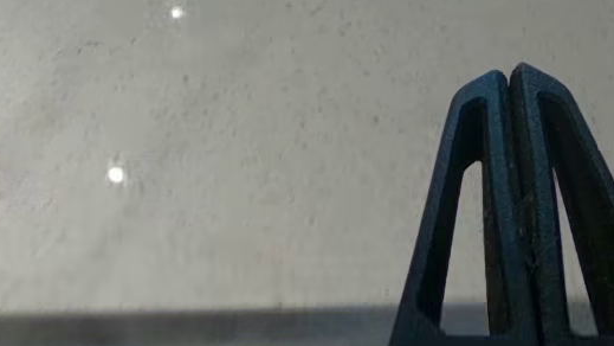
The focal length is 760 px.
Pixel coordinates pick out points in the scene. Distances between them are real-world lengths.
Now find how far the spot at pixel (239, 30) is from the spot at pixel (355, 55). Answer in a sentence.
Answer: The vector from the spot at pixel (355, 55) to the spot at pixel (239, 30) has a length of 78 mm.
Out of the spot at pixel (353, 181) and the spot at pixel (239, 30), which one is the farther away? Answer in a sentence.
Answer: As for the spot at pixel (353, 181) and the spot at pixel (239, 30), the farther away is the spot at pixel (239, 30).
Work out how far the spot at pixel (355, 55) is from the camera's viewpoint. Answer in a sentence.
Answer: The spot at pixel (355, 55) lies at roughly 430 mm from the camera.
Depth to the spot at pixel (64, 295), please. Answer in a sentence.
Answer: Measured from the camera, the spot at pixel (64, 295) is 374 mm away.
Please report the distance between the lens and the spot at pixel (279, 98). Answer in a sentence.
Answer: The z-distance from the camera to the spot at pixel (279, 98) is 421 mm.
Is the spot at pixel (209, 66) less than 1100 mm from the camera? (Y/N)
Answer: Y
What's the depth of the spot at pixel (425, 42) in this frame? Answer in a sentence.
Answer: The spot at pixel (425, 42) appears at a camera distance of 424 mm.
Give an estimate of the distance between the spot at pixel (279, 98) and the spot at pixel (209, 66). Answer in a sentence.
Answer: The vector from the spot at pixel (279, 98) to the spot at pixel (209, 66) has a length of 53 mm.
